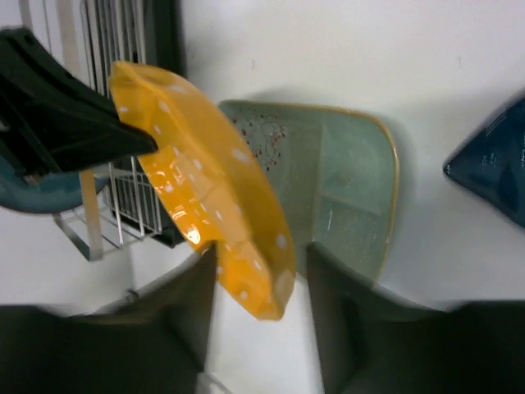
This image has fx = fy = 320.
1. Where would you grab the dark blue leaf plate at (492, 164), its left or right side, to pull it in toward the middle of the image?
Left.
2. Relative to the dark blue leaf plate at (492, 164), is steering to the left a move toward or away from it?
Away from.
